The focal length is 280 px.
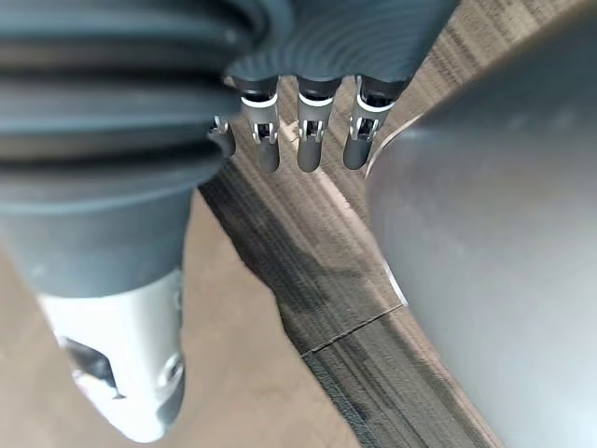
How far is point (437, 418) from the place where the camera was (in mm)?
661

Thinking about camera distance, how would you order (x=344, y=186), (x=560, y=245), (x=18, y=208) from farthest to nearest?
(x=344, y=186), (x=560, y=245), (x=18, y=208)

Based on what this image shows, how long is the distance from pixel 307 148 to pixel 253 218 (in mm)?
541

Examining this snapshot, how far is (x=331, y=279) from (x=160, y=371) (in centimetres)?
61.5

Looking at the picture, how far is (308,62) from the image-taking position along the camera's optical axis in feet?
0.247

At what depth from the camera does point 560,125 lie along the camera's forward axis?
7.2 centimetres

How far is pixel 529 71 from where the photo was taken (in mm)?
85

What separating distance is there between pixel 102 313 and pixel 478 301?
10.8 cm

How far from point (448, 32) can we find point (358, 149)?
1.866ft

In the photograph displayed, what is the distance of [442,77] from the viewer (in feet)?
1.791

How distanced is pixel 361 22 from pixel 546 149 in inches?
2.31

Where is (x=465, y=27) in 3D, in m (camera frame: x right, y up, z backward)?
(0.327, 0.390, -0.524)

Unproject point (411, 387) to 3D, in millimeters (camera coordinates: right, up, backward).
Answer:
(285, -362, -665)

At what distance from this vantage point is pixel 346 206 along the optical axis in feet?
2.069

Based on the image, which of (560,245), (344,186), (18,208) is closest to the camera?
(18,208)

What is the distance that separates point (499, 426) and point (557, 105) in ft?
0.342

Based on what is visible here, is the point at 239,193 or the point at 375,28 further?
the point at 239,193

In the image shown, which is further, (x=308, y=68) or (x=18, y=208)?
(x=308, y=68)

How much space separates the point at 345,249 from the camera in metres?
0.649

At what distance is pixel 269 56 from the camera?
70mm

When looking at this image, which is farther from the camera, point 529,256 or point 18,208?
point 529,256

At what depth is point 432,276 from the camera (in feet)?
0.371

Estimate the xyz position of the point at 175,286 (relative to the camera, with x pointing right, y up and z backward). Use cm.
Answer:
(-3.0, -1.3, -7.4)
